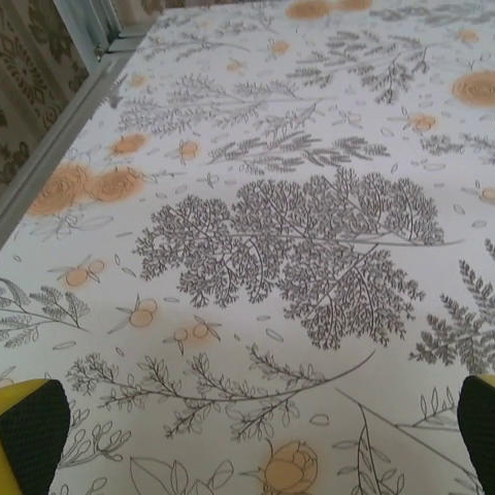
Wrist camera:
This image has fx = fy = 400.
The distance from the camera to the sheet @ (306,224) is twenty-one centimetres.
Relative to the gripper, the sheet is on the right.
